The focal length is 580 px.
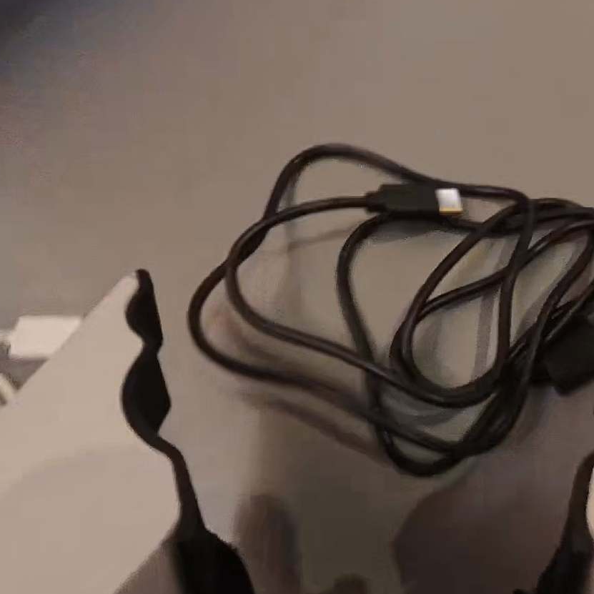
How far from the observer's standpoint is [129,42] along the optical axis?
21.2 cm

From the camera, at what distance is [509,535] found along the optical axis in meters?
0.13

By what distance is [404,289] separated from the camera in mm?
158

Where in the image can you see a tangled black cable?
[408,200]

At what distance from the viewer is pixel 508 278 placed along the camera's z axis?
0.14 metres

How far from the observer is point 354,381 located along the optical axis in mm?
154

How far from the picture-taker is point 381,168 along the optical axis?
0.17 meters

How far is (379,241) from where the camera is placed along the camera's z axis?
0.17m

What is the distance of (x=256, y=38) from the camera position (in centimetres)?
20.0
